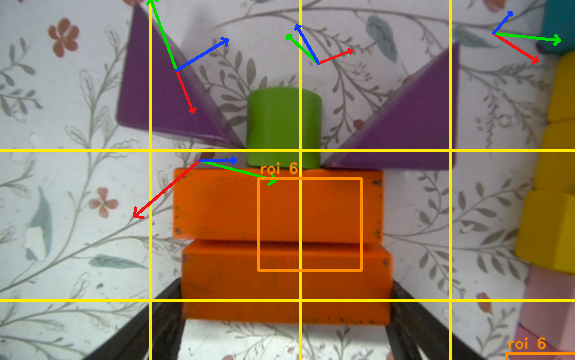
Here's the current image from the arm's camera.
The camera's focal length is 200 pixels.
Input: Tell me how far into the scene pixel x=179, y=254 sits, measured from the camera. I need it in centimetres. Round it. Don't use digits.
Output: ten centimetres
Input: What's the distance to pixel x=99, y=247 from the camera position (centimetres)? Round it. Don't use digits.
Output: ten centimetres
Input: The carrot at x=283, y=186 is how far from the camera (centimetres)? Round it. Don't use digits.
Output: eight centimetres
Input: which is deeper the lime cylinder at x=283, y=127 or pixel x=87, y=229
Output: pixel x=87, y=229
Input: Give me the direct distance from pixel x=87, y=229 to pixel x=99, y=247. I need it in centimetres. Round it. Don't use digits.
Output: one centimetre
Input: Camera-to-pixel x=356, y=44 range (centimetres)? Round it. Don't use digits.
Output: ten centimetres
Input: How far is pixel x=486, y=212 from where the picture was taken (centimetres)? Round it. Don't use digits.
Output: ten centimetres
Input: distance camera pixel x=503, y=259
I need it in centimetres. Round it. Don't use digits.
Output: ten centimetres
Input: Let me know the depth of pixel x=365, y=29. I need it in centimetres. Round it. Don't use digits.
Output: ten centimetres
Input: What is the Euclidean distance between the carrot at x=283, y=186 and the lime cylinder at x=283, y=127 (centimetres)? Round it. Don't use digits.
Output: two centimetres
